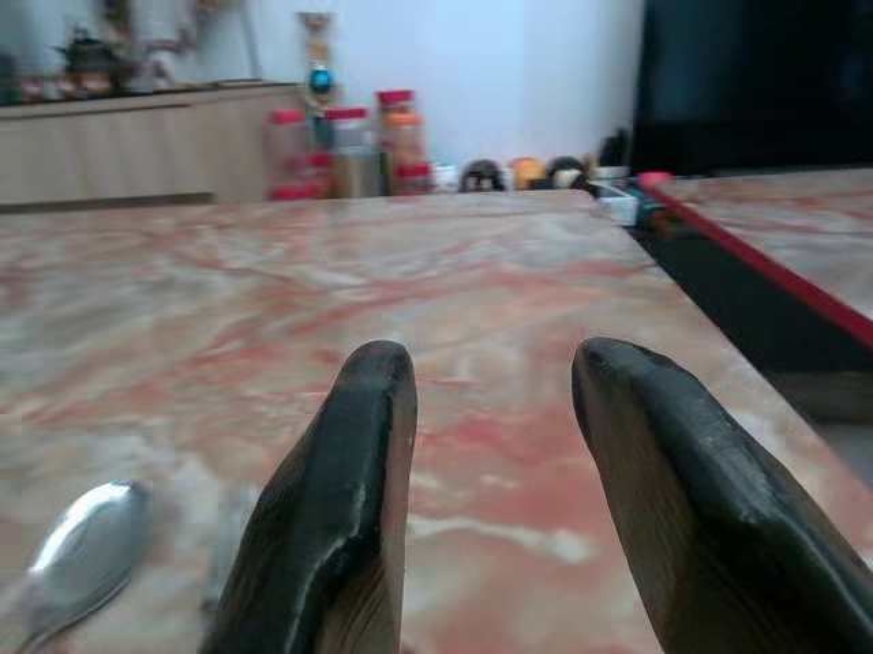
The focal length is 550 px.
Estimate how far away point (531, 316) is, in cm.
40.3
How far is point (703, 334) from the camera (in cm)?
36.6
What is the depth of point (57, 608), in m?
0.19
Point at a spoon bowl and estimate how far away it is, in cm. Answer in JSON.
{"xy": [86, 549], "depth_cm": 20.0}
